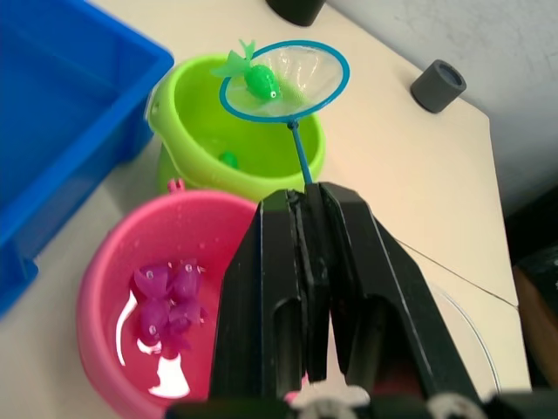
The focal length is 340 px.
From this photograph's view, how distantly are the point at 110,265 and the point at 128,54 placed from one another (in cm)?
17.0

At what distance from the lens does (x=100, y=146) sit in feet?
0.666

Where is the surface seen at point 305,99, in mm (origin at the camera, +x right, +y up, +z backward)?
(15, 62, -198)

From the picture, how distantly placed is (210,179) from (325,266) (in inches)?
5.97

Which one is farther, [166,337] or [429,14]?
[429,14]

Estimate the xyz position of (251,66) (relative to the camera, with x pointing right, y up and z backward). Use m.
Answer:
(-0.017, 0.088, -0.215)

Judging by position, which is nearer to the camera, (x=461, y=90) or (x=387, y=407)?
(x=387, y=407)

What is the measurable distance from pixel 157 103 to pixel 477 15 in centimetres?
60.8

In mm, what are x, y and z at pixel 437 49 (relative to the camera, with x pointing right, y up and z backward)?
(291, 289, -624)

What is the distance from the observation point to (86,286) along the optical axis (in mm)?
153

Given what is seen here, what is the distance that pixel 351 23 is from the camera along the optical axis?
0.625 m

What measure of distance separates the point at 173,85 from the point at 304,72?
3.37 inches

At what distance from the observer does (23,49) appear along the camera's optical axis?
0.901 feet

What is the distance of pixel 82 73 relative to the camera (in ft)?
0.917

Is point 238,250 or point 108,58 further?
point 108,58

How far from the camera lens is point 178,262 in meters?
0.231

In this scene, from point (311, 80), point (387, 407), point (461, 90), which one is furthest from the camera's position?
point (461, 90)

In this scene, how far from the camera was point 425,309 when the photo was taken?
0.058 m

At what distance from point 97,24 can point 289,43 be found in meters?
0.146

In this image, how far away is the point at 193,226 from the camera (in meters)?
0.211

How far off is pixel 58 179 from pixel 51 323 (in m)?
0.091

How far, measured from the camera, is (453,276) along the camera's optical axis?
15.17 inches

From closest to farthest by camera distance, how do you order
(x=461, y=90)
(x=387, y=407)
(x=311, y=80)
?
(x=387, y=407)
(x=311, y=80)
(x=461, y=90)
